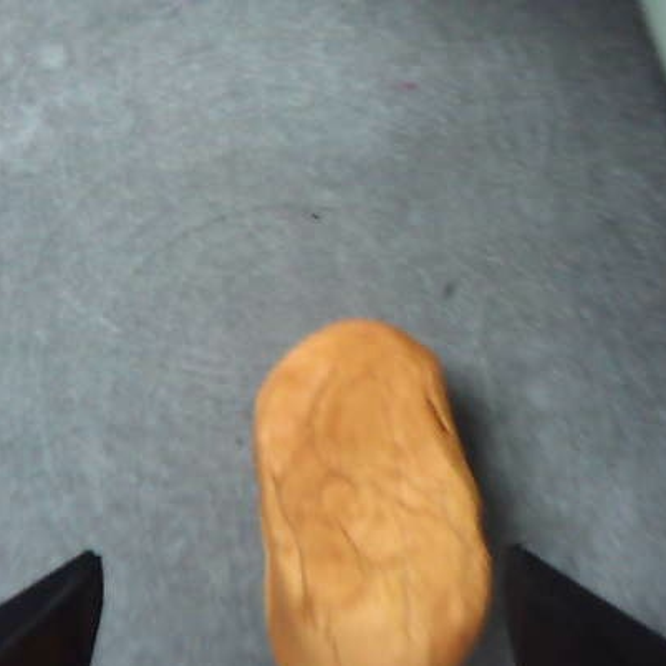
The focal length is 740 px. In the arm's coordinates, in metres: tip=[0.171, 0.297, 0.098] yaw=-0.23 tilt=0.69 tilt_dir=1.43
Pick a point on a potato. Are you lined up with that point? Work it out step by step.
Potato: pixel (378, 562)
Going straight down, the gripper lands at: (316, 587)
Offset right in the picture ≈ 0.013 m
Offset up in the picture ≈ 0.006 m
Picture right, in the arm's axes = (cos(yaw), sin(yaw)) = (cos(-0.23), sin(-0.23)) = (0.974, -0.228)
Picture up, in the arm's axes = (-sin(yaw), cos(yaw)) = (0.228, 0.974)
Move = offset right · picture right + offset up · picture up = 0.013 · (0.974, -0.228) + 0.006 · (0.228, 0.974) = (0.014, 0.003) m
New position = tip + move = (0.171, 0.297) + (0.014, 0.003) = (0.185, 0.300) m
Length of the move = √(0.014² + 0.003²) = 0.014 m
Lined up (within 0.02 m)? 0.014 < 0.02, so yes
